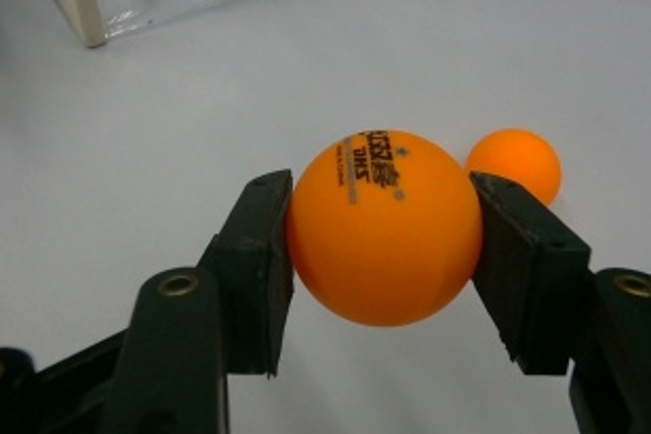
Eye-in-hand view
> Please report the distance between the lens and the orange ball seen at <384, 220>. (in cm) Answer in a sentence.
Along the camera's viewing axis, the orange ball seen at <384, 220> is 6.5 cm out.
> To pick up the orange ball seen at <384, 220>, how wide is it across in cm? Answer in a sentence.
Measured across, the orange ball seen at <384, 220> comes to 3.2 cm.
